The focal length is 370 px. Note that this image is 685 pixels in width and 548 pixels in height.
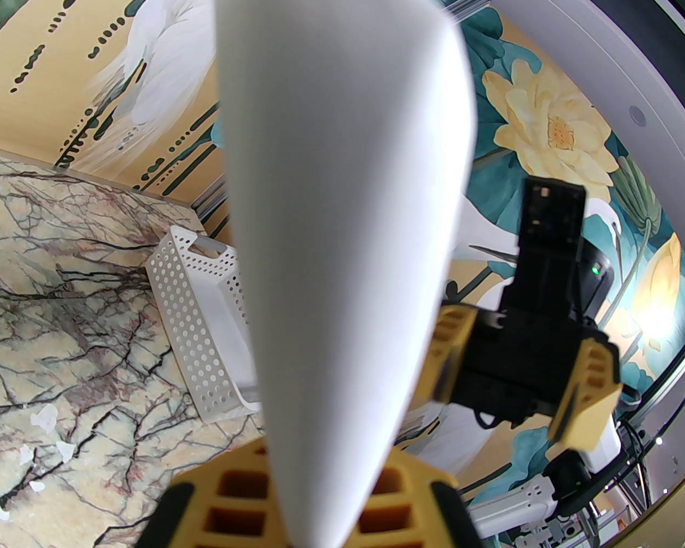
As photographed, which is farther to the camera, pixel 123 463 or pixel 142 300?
pixel 142 300

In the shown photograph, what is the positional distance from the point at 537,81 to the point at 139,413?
3.175ft

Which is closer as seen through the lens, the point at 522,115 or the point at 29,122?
the point at 29,122

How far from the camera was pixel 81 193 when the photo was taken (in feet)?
1.482

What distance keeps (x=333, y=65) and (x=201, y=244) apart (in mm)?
581

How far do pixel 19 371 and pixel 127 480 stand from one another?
152mm

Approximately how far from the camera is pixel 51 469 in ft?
0.644

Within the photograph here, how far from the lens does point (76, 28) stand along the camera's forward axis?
0.273 metres

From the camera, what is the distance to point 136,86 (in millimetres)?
435

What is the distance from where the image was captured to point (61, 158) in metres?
0.434

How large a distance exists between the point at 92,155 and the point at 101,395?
41.4 cm

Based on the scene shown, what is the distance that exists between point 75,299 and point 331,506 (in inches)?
17.29

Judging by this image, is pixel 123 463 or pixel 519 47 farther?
pixel 519 47

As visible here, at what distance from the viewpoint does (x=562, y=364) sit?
18.3 centimetres

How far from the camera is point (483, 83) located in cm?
69.0

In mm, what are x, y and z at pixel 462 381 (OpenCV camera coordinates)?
(76, 67, 210)

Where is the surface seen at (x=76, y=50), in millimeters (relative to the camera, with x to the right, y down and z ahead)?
(-344, -296, 302)

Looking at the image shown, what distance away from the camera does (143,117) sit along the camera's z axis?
500mm

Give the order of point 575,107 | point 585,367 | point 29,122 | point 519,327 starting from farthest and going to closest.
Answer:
point 575,107, point 29,122, point 519,327, point 585,367

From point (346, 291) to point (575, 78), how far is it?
2.567 metres

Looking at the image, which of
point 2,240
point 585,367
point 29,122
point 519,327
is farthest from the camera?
point 29,122

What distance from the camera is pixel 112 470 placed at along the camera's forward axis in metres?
0.259

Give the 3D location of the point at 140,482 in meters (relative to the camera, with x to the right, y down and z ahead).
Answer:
(-0.199, 0.216, 0.277)
